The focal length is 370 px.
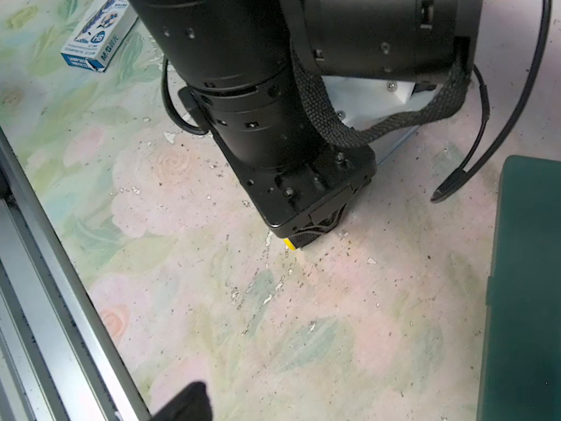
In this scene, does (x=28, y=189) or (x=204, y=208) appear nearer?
(x=204, y=208)

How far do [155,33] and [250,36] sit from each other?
1.29 inches

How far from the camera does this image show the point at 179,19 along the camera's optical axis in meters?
0.132

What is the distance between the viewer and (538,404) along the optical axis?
196 mm

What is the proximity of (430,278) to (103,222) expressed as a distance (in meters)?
0.287

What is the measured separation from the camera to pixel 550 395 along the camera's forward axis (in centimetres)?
19.4

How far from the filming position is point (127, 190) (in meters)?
0.381

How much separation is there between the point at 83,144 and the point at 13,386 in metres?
0.194

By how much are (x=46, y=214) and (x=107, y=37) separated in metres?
0.181

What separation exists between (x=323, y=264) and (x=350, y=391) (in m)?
0.085

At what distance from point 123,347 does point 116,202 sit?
0.390 feet

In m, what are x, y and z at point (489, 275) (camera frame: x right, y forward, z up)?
(0.146, 0.233, -0.044)

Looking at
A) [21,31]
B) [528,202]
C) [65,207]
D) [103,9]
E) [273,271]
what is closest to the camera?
[528,202]

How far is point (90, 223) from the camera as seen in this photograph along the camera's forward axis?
0.381 meters

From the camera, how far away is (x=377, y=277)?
27.7 centimetres

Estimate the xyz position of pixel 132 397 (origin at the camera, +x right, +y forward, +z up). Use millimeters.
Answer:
(-100, 316, -125)

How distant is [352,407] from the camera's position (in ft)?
0.844

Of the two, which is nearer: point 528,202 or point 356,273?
point 528,202

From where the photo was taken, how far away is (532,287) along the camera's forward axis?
21.4cm

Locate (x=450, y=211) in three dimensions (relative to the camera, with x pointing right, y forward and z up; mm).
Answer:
(136, 272, -2)

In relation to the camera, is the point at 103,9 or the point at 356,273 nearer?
the point at 356,273

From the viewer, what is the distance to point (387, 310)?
0.268 metres

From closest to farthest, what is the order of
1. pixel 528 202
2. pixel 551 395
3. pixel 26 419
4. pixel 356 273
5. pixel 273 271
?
1. pixel 551 395
2. pixel 528 202
3. pixel 356 273
4. pixel 273 271
5. pixel 26 419
